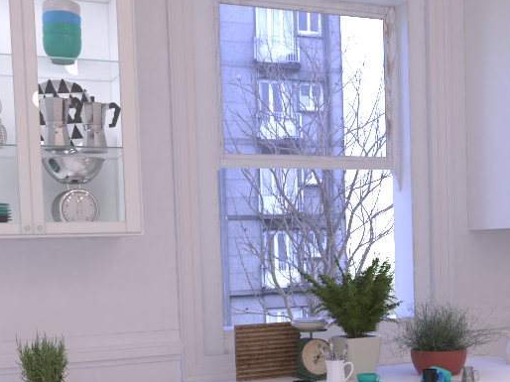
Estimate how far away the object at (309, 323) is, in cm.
370.9
